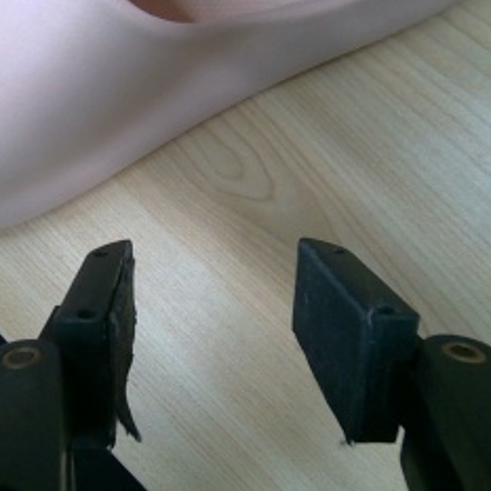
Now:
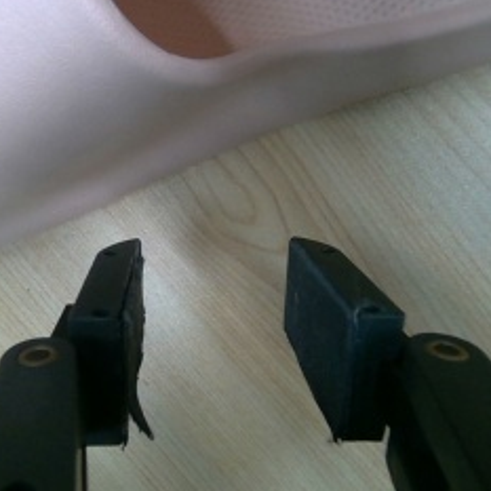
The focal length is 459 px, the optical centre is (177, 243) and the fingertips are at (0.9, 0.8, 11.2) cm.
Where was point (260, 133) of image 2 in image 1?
[237, 100]
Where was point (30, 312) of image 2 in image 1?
[62, 276]
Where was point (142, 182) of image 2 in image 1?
[146, 150]
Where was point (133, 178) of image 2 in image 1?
[138, 145]
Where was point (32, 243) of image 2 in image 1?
[60, 215]
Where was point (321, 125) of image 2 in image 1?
[287, 90]
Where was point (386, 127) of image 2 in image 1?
[343, 87]
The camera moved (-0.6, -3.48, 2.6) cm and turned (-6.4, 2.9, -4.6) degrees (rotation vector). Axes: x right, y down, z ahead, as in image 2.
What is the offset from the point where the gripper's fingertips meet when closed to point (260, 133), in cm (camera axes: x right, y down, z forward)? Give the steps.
Same point in image 1: (237, 100)
Lens distortion: small
With the camera's turn undone = (237, 100) rotated by (6.4, -2.9, 4.6) degrees = (229, 47)
Shift in y = 47 - 133 = -86 px
Pixels from centre = 47 - 243 = -196 px
Depth = (focal length × move down - pixels from centre × move ahead) / shift = (459 × (-3.48) - (-196) × 2.6) / (-86) = (-1597.32 - (-509.6)) / (-86) = -1087.72 / (-86) = 12.6 cm
Right of the camera = (x - centre x) × depth / focal length = (260 - 177) × 12.6 / 459 = 2.3 cm
Down from the camera = (y - centre y) × depth / focal length = (133 - 243) × 12.6 / 459 = -3.0 cm
Offset = (right, down, depth) - fingertips = (2.3, -3.0, 12.6) - (0.9, 0.8, 11.2) = (1.4, -3.8, 1.4) cm
Is that point where the fingertips would close? no
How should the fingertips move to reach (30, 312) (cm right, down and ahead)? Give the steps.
Same point in image 1: (62, 276)
Lens distortion: small
With the camera's turn undone = (62, 276) rotated by (6.4, -2.9, 4.6) degrees = (37, 214)
Shift in y = 214 - 312 = -98 px
Pixels from centre = 214 - 243 = -29 px
Depth = (focal length × move down - pixels from centre × move ahead) / shift = (459 × (-3.48) - (-29) × 2.6) / (-98) = (-1597.32 - (-75.4)) / (-98) = -1521.92 / (-98) = 15.5 cm
Right of the camera = (x - centre x) × depth / focal length = (30 - 177) × 15.5 / 459 = -5.0 cm
Down from the camera = (y - centre y) × depth / focal length = (312 - 243) × 15.5 / 459 = 2.3 cm
Offset = (right, down, depth) - fingertips = (-5.0, 2.3, 15.5) - (0.9, 0.8, 11.2) = (-5.9, 1.5, 4.3) cm
Is that point where the fingertips would close? no
